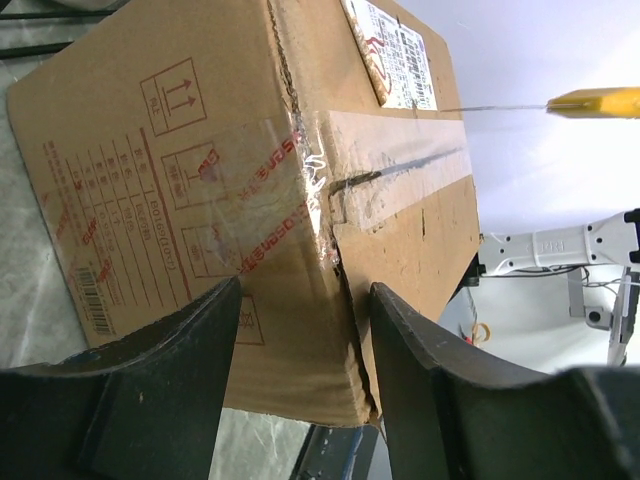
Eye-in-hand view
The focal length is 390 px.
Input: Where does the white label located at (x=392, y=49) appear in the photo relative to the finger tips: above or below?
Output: Above.
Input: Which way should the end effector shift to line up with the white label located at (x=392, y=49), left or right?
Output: Right.
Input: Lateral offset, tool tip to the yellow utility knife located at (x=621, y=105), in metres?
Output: 0.085 m right.
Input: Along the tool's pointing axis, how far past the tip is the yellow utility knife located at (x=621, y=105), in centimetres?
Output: 1.1 cm.
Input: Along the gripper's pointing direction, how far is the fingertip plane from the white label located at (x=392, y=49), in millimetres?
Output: 134 mm.
